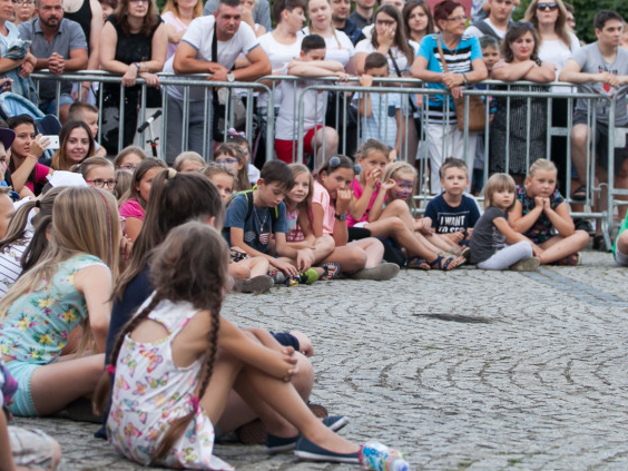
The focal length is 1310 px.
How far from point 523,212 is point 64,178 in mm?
4926

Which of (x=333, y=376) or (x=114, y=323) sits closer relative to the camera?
(x=114, y=323)

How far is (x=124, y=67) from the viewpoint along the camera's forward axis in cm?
1141

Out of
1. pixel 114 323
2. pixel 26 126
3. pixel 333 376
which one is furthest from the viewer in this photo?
pixel 26 126

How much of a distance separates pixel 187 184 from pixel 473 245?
6.64m

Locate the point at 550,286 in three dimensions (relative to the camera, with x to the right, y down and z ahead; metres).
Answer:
(1.86, 0.40, 10.40)

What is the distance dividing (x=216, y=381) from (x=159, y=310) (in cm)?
33

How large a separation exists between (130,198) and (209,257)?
389 centimetres

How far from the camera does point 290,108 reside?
12.0 metres

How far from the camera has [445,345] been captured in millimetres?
7449

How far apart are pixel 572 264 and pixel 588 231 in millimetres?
1157

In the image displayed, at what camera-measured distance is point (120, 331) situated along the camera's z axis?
4.83m

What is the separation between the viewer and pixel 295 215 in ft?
33.7

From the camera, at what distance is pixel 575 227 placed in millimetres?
12588

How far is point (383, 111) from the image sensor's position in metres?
12.4

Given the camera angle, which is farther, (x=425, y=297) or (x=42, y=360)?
(x=425, y=297)

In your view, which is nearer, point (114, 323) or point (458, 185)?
point (114, 323)

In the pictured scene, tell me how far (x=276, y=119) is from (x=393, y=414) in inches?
265

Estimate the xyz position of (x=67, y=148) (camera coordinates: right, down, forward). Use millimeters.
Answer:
(-1807, -635, 9553)

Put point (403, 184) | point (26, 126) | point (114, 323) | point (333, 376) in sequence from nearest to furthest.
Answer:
point (114, 323), point (333, 376), point (26, 126), point (403, 184)

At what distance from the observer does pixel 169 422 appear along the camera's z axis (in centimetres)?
462

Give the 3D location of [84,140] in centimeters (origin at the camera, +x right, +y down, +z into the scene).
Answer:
(-168, -69, 955)

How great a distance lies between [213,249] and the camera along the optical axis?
182 inches
